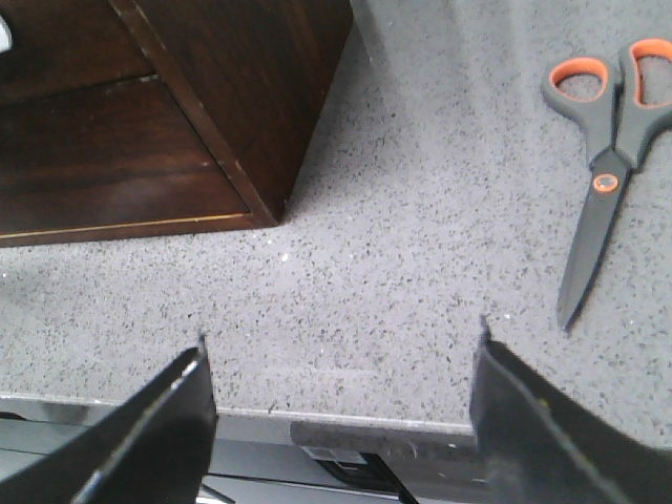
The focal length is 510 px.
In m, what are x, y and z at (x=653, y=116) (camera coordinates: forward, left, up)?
(0.268, -0.162, 0.065)

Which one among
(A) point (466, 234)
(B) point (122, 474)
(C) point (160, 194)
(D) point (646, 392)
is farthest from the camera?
(C) point (160, 194)

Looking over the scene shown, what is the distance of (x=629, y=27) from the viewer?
33.6 cm

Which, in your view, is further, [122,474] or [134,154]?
[134,154]

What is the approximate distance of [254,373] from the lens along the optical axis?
0.870 feet

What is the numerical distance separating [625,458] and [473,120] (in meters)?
0.287

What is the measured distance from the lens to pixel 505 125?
0.318 metres

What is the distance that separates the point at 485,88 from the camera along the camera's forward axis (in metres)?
0.347

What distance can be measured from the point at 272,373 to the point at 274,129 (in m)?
0.154

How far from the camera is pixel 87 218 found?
1.186ft

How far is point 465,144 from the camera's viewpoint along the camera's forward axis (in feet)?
1.047

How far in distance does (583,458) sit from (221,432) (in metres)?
0.241

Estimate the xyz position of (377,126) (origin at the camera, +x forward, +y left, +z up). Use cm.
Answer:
(36.2, -2.6, 8.1)

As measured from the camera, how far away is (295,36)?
1.176 ft

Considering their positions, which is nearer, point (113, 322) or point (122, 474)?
point (122, 474)

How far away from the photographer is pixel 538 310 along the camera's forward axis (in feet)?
0.765

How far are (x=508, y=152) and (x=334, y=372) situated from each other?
6.40 inches

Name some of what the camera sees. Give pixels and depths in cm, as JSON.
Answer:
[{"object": "scissors", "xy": [604, 177], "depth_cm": 25.5}]
